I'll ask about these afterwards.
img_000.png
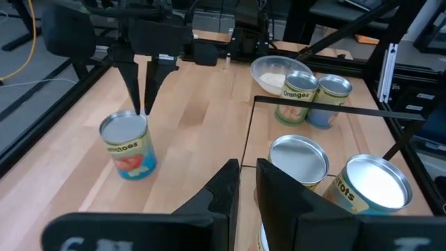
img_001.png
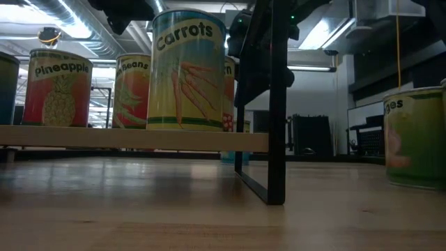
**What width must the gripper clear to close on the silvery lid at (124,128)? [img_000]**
The physical width of the silvery lid at (124,128) comes out to 64 millimeters.

